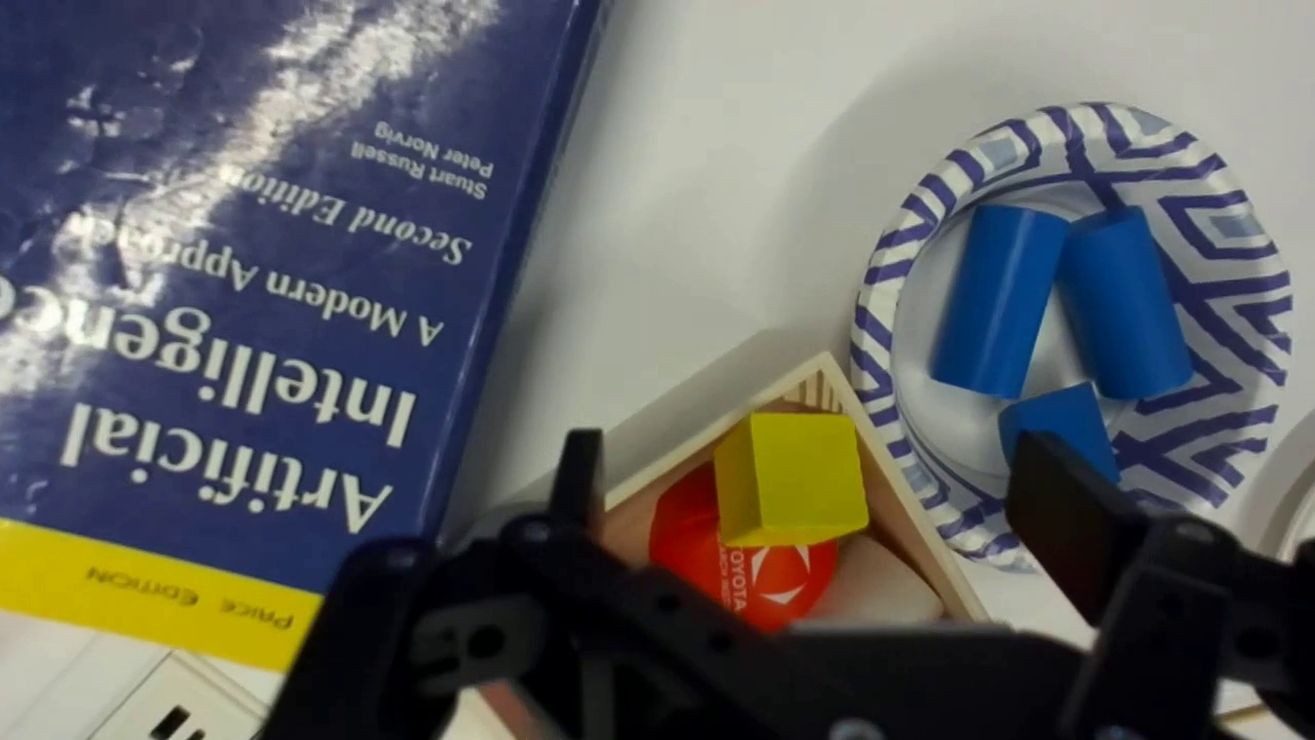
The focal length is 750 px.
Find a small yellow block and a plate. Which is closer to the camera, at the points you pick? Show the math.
Small yellow block: at (792, 502), depth ≈ 20.1 cm
Plate: at (1075, 160), depth ≈ 24.0 cm
Depths: 20.1 < 24.0
Closer: small yellow block
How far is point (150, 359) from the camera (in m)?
0.20
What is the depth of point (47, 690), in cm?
25.2
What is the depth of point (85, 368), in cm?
19.7
